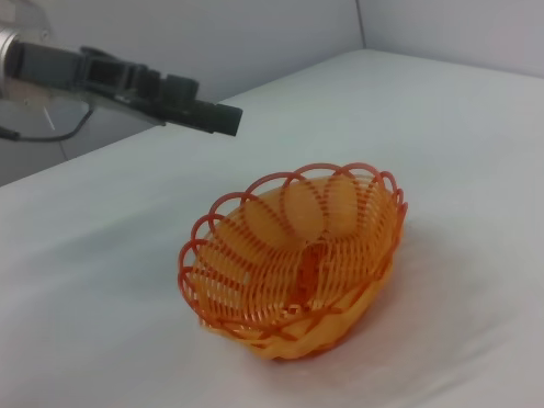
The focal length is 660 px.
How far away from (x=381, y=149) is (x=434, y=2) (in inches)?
9.42

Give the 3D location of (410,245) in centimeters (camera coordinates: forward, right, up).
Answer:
(43.2, 9.0, -2.7)

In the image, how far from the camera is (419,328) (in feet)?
1.174

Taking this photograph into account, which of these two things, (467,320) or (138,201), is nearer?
(467,320)

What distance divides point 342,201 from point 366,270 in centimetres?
6.4

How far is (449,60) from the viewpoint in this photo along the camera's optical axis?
751mm

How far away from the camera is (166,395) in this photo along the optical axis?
361 mm

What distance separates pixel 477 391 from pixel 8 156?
674 millimetres

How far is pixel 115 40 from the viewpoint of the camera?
0.781 metres

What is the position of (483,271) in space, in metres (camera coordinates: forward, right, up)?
(0.389, 0.122, -0.039)

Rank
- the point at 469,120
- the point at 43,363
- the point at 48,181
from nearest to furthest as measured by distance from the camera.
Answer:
the point at 43,363 < the point at 469,120 < the point at 48,181

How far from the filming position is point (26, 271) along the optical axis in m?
0.548

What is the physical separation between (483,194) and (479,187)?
1.2 centimetres

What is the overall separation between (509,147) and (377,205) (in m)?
0.157

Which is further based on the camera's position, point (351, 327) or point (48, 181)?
point (48, 181)

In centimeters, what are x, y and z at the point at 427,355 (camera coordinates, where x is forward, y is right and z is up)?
(33.7, 7.8, -7.7)

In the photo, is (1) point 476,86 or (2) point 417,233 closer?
(2) point 417,233

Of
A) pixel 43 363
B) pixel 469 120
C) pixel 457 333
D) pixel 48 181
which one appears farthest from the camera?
pixel 48 181

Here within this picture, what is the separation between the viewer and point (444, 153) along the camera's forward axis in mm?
543

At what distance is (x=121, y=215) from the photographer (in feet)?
1.980

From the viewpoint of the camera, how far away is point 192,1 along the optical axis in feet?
2.626

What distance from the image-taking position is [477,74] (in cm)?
69.4

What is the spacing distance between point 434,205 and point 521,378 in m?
0.180
